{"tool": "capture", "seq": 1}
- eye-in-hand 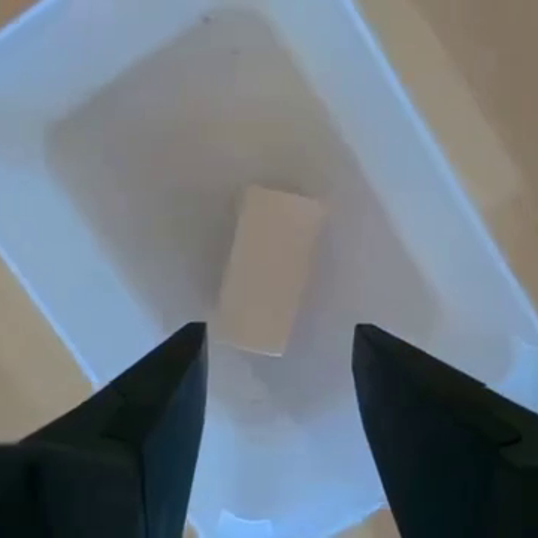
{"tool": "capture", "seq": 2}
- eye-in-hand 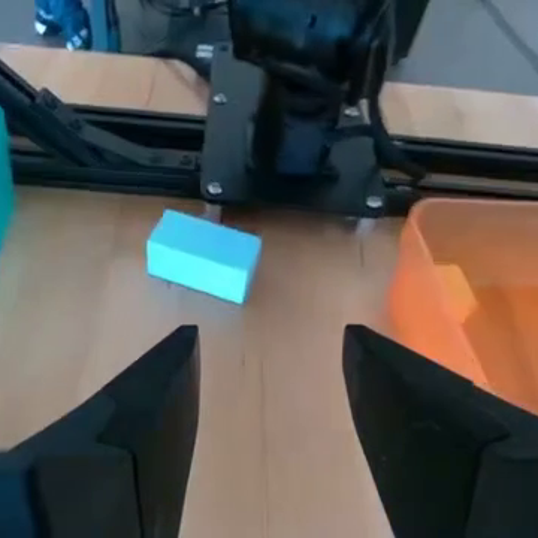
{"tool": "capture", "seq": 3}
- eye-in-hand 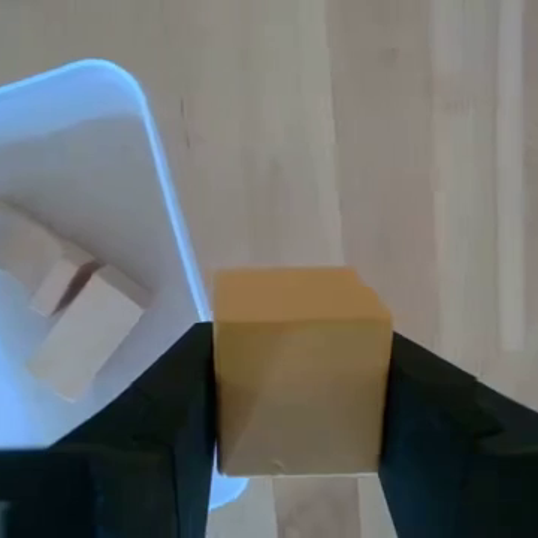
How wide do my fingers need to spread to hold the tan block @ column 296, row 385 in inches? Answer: 1.1
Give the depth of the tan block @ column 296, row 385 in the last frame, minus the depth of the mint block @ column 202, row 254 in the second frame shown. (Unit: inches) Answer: -8.0
